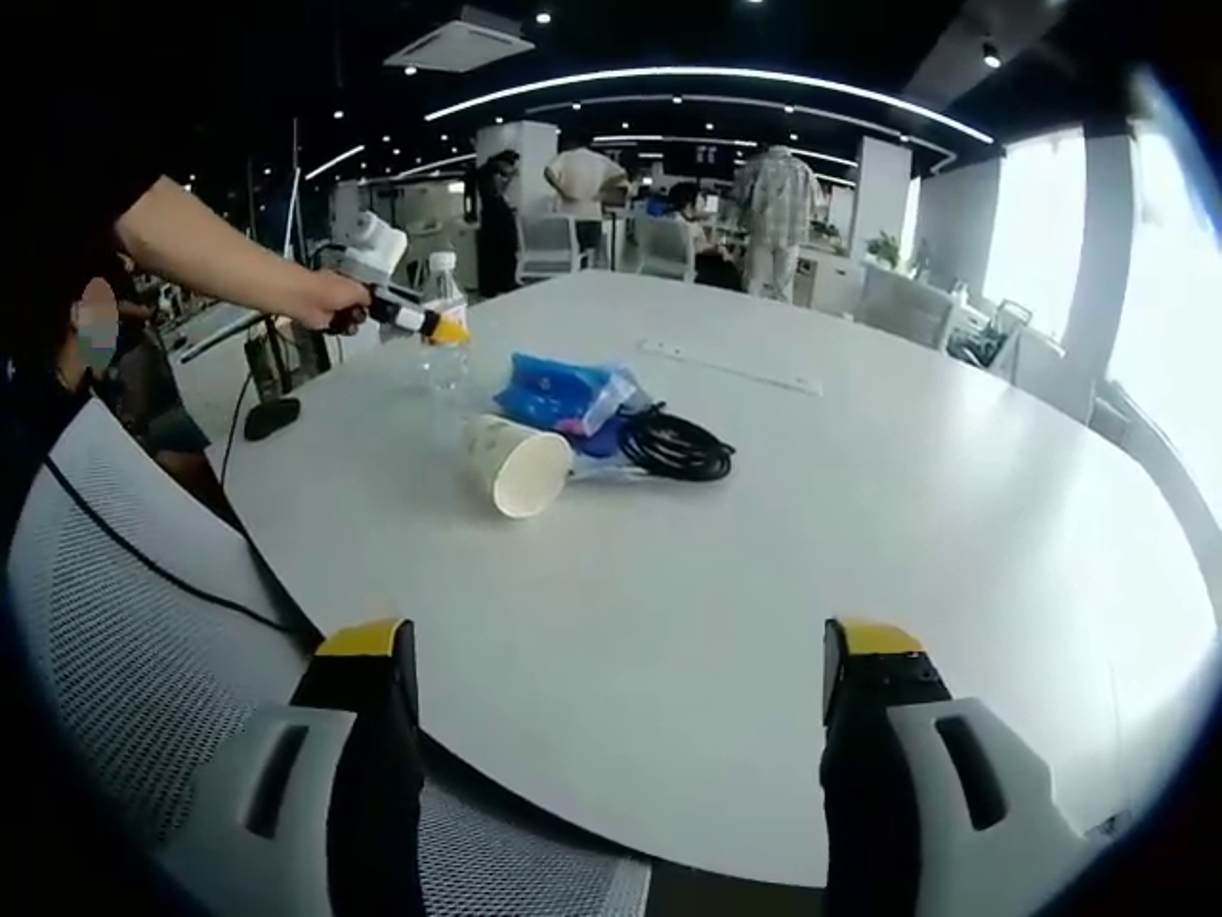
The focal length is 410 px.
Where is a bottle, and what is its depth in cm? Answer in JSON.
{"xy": [449, 371], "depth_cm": 48.5}
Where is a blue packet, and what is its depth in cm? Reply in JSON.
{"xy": [558, 394], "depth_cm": 42.9}
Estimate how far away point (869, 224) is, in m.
3.756
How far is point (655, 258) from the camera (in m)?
2.567
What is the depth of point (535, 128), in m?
4.368
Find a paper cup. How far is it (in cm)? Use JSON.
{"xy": [514, 465], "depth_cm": 29.9}
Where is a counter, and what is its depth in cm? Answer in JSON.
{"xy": [860, 554], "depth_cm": 29.0}
